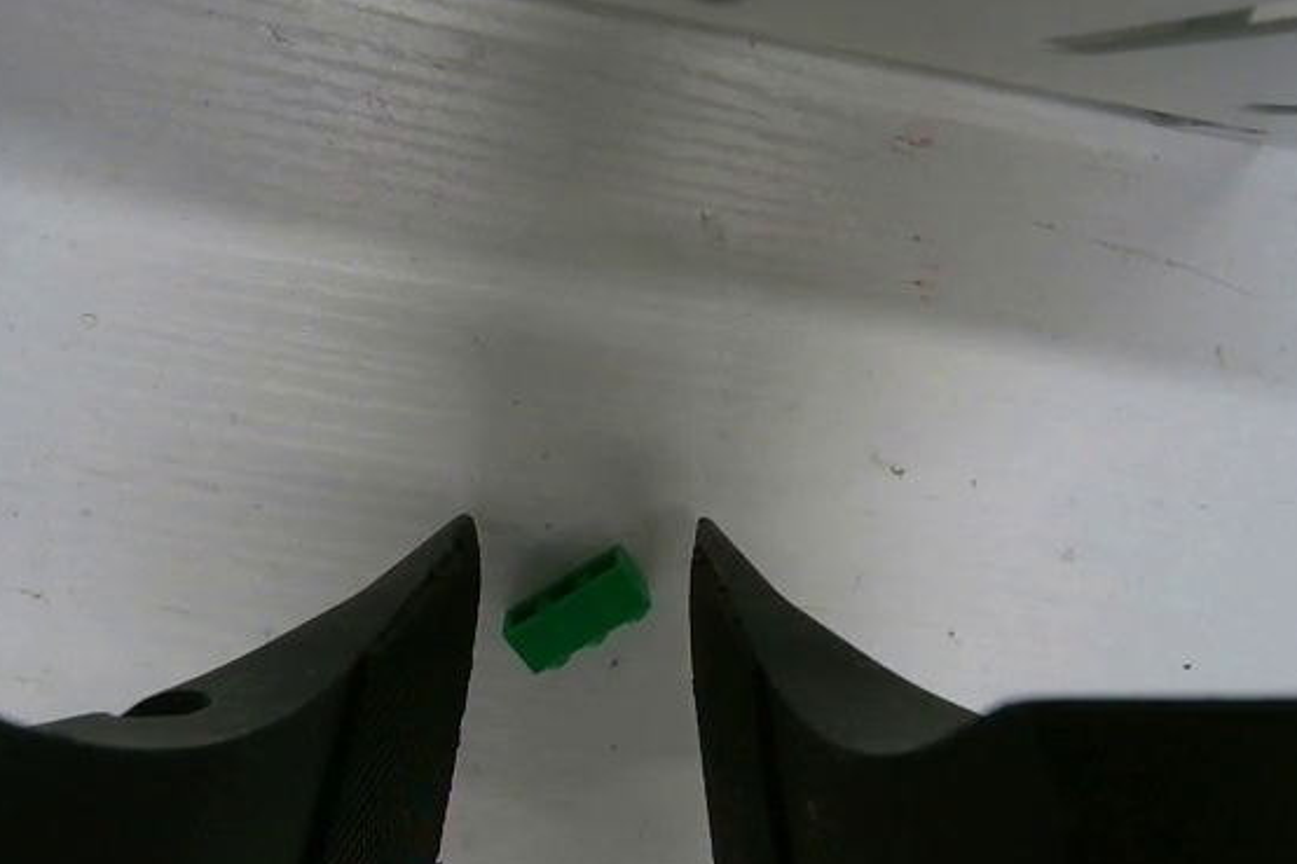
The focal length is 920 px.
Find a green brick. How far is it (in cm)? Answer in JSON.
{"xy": [577, 612], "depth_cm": 15.2}
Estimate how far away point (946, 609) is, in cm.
16.4
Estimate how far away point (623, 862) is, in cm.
17.9
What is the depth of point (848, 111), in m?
0.134
